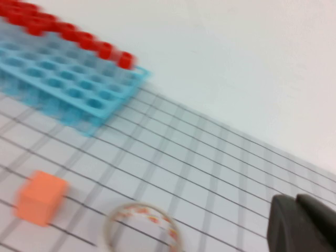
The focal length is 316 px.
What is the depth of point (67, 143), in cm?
44.2
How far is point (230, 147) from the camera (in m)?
0.597
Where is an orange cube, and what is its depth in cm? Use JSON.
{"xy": [41, 197], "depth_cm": 31.3}
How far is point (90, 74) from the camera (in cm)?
50.6
